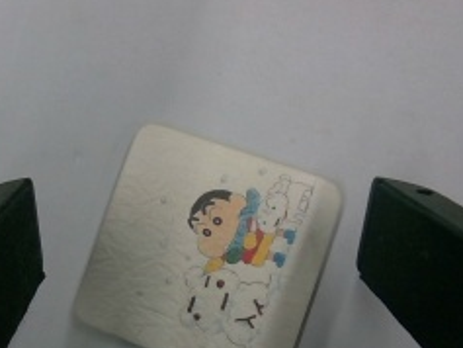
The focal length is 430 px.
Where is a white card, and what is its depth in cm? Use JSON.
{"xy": [217, 231], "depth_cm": 11.5}
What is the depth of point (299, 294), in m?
0.113
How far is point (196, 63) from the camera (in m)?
0.123
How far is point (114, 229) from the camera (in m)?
0.117
